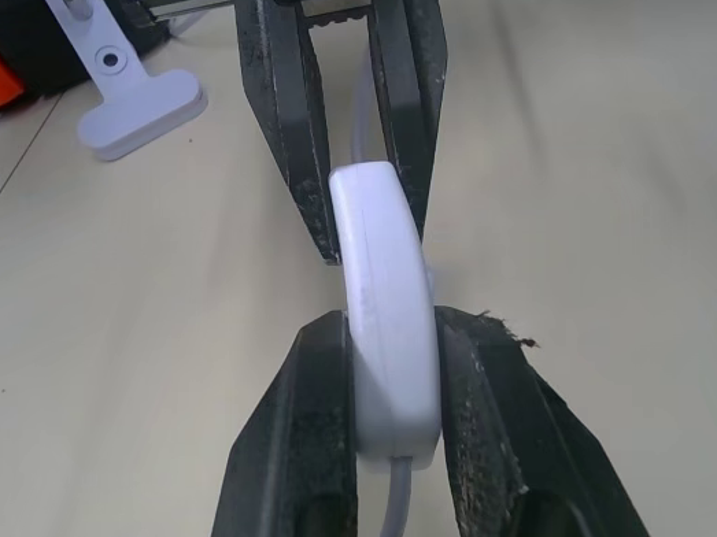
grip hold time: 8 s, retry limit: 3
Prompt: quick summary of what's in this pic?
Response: A smooth white casing with a grey cord sits between black gripper jaws over a pale surface, with another pair of dark jaws above it and a white piece with a round hole at the upper left.

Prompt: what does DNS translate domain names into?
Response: IP addresses

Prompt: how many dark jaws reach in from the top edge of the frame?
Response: Two dark jaws reach in from the top edge.

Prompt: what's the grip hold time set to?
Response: The grip hold time is 8 s.

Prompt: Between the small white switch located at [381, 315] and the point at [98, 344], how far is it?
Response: Approximately 17.7 cm

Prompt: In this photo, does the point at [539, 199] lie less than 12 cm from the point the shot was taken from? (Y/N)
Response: N

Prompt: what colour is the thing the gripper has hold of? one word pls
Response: White

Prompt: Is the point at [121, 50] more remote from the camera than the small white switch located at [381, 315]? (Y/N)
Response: Y

